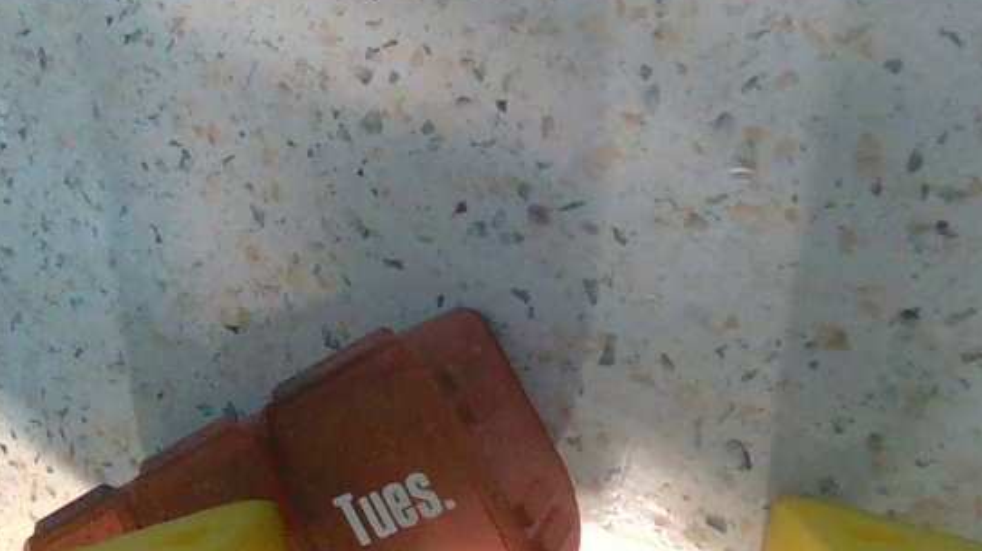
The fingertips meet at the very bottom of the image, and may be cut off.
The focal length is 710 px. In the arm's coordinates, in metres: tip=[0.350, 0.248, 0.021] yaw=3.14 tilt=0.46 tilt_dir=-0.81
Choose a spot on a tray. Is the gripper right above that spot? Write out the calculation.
Tray: pixel (411, 526)
Where the gripper would land: (523, 533)
Error right in the image ≈ -0.010 m
Error up in the image ≈ 0.005 m
Image right, in the arm's axes = (cos(yaw), sin(yaw)) = (cos(3.14), sin(3.14)) = (-1.000, 0.002)
Image up, in the arm's axes = (-sin(yaw), cos(yaw)) = (-0.002, -1.000)
Move = error right · image right + error up · image up = -0.010 · (-1.000, 0.002) + 0.005 · (-0.002, -1.000) = (0.010, -0.005) m
Target = tip + move = (0.350, 0.248) + (0.010, -0.005) = (0.360, 0.243) m
Distance to move = √(0.010² + (-0.005)²) = 0.011 m
Lined up (within 0.02 m)? 0.011 < 0.02, so yes
